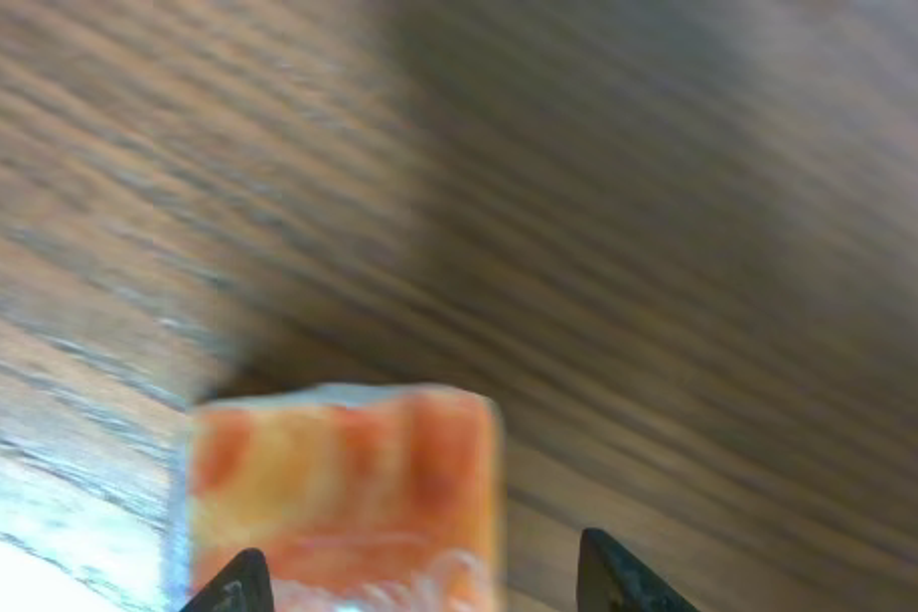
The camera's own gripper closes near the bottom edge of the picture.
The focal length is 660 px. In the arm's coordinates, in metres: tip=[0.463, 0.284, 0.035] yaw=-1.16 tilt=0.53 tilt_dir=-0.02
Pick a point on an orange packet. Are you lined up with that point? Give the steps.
Orange packet: pixel (341, 476)
Going straight down, the gripper lands at: (379, 567)
Gap right in the picture ≈ -0.006 m
Gap up in the picture ≈ 0.016 m
Picture right, in the arm's axes = (cos(yaw), sin(yaw)) = (cos(-1.16), sin(-1.16)) = (0.399, -0.917)
Picture up, in the arm's axes = (-sin(yaw), cos(yaw)) = (0.917, 0.399)
Move = gap right × picture right + gap up × picture up = -0.006 × (0.399, -0.917) + 0.016 × (0.917, 0.399) = (0.012, 0.012) m
Goal = tip + move = (0.463, 0.284) + (0.012, 0.012) = (0.475, 0.296) m
Length of the move = √(0.012² + 0.012²) = 0.017 m
Lined up (within 0.02 m)? 0.017 < 0.02, so yes
